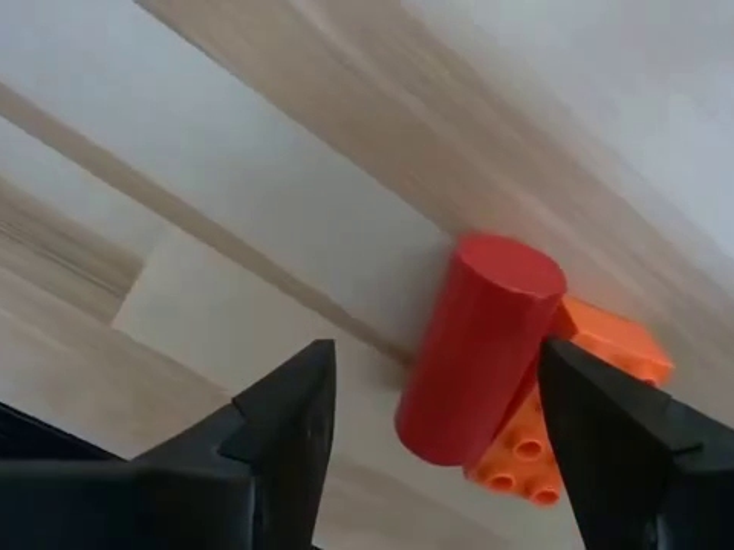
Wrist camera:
The lateral offset of the orange block at [517, 471] from the gripper fingertips is 1in right.
To face the orange block at [517, 471] head-on, the arm should shift in its camera frame down.
To point right at the red cylinder block at [503, 289], the image-frame shift for the gripper is up.
